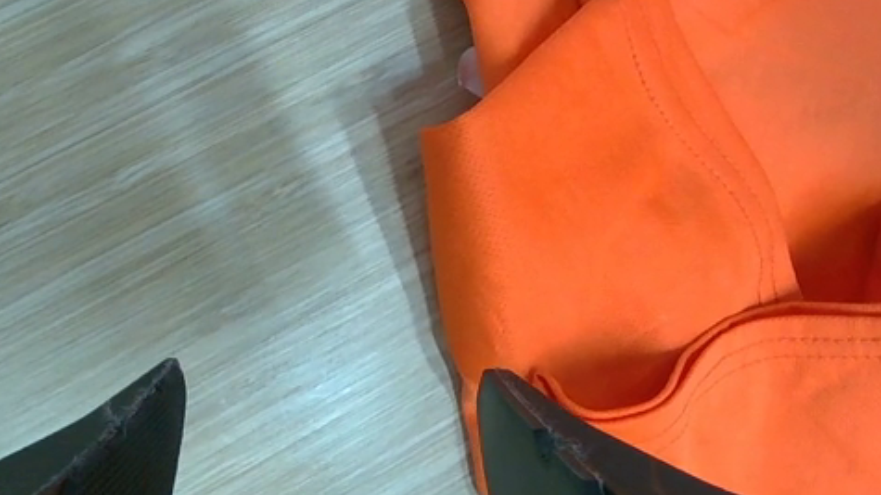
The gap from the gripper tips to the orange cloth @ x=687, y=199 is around twelve centimetres.
